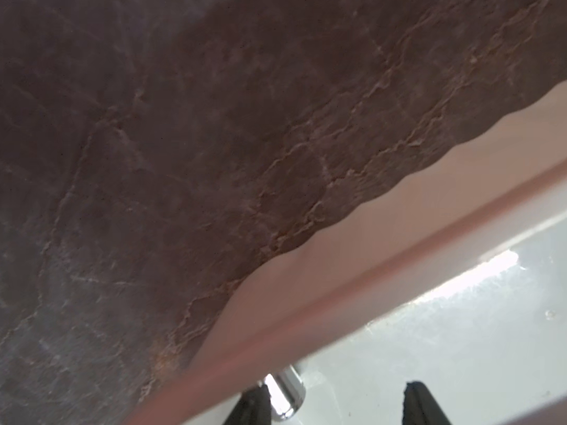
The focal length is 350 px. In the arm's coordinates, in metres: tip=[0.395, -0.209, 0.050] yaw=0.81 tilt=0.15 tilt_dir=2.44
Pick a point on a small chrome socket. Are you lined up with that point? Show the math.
Small chrome socket: at (287, 392)
Spot straight below the gripper: (336, 316)
Gap right in the image ~ -0.017 m
Gap up in the image ~ -0.019 m
Image right, in the arm's axes = (cos(yaw), sin(yaw)) = (cos(0.81), sin(0.81)) = (0.689, 0.724)
Image up, in the arm's axes = (-sin(yaw), cos(yaw)) = (-0.724, 0.689)
Move = gap right * image right + gap up * image up = -0.017 * (0.689, 0.724) + (-0.019) * (-0.724, 0.689) = (0.002, -0.025) m
Goal = tip + move = (0.395, -0.209) + (0.002, -0.025) = (0.397, -0.234) m
Length of the move = sqrt(0.002**2 + (-0.025)**2) = 0.025 m
Lined up (within 0.02 m)? 0.025 >= 0.02, so no
